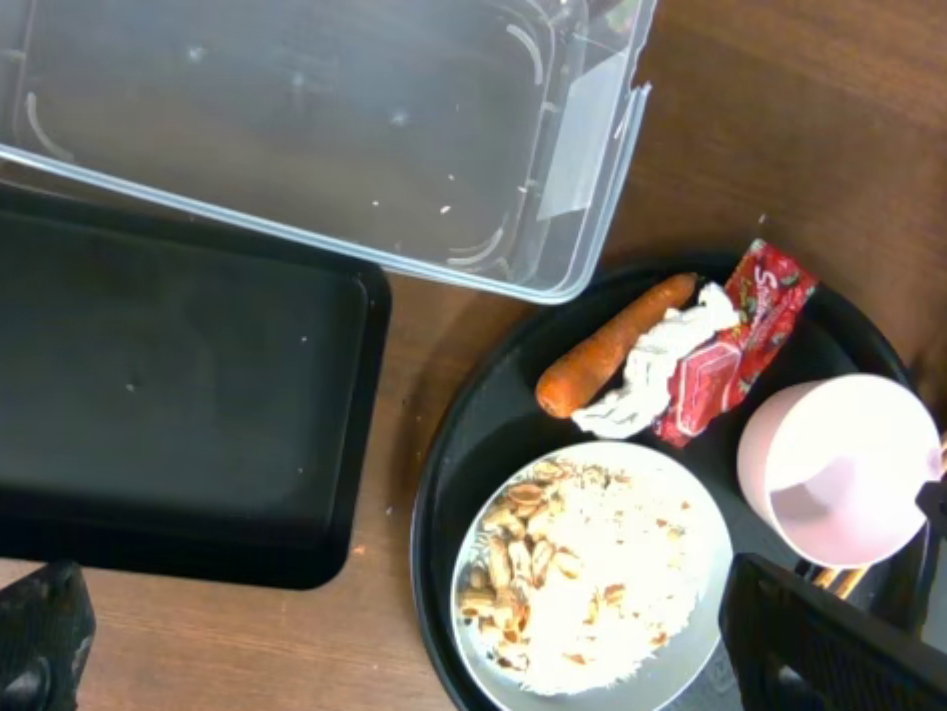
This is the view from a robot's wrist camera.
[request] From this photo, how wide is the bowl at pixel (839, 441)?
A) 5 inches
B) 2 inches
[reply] A)
